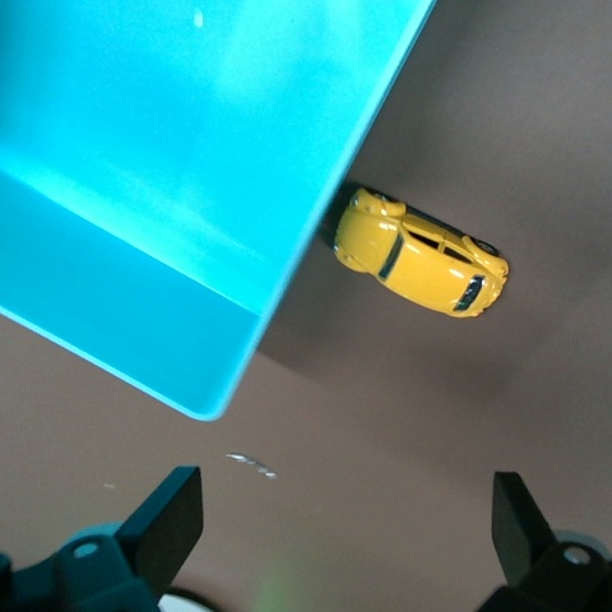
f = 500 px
To reach the car, the hand has to go right.
In gripper coordinates, the offset from the fingertips to the bin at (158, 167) is 5.1 in to the left, 5.5 in up and 6.3 in forward.
In the end effector frame, the vertical misalignment between the approach axis and the car is 3.3 in up.
The car has a depth from the camera of 11.0 in.
